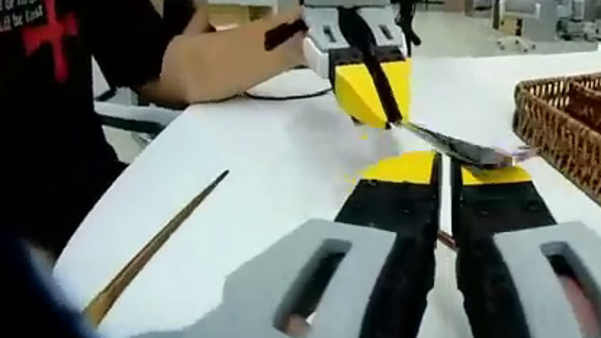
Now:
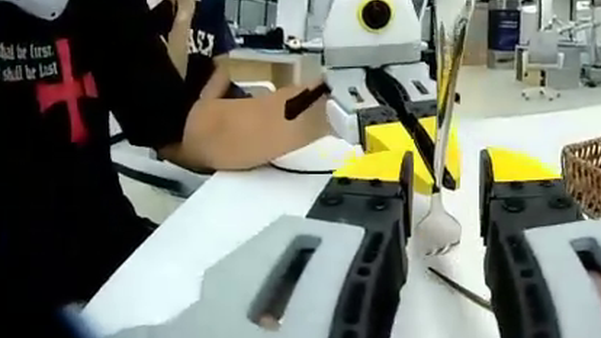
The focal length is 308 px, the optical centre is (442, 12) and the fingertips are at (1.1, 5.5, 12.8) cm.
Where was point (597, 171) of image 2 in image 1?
[547, 108]
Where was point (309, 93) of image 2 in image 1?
[287, 27]
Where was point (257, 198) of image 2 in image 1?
[230, 125]
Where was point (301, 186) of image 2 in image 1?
[275, 114]
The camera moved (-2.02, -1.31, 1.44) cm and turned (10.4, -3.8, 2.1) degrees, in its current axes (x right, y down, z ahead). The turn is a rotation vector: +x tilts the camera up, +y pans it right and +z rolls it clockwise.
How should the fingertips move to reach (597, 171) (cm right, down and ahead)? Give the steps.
Same point in image 1: (547, 108)
Lens distortion: too large to triangulate
Depth by eye ≈ 22.1 cm
Right of the camera ≈ 13.7 cm
Down from the camera ≈ 14.2 cm
Offset = (right, down, depth) - fingertips = (13.7, 14.2, 22.1) - (1.1, 5.5, 12.8) = (12.6, 8.7, 9.3) cm
Between the fingers? no
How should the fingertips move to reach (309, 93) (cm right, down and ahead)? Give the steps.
Same point in image 1: (287, 27)
Lens distortion: too large to triangulate
Depth by eye ≈ 23.8 cm
Right of the camera ≈ -11.3 cm
Down from the camera ≈ 6.9 cm
Offset = (right, down, depth) - fingertips = (-11.3, 6.9, 23.8) - (1.1, 5.5, 12.8) = (-12.4, 1.4, 11.0) cm
Between the fingers? no
